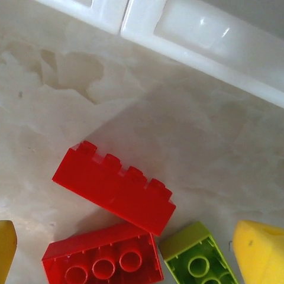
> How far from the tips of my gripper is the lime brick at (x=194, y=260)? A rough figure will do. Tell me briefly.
My estimate: 7 cm.
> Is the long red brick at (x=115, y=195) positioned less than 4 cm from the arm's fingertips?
yes
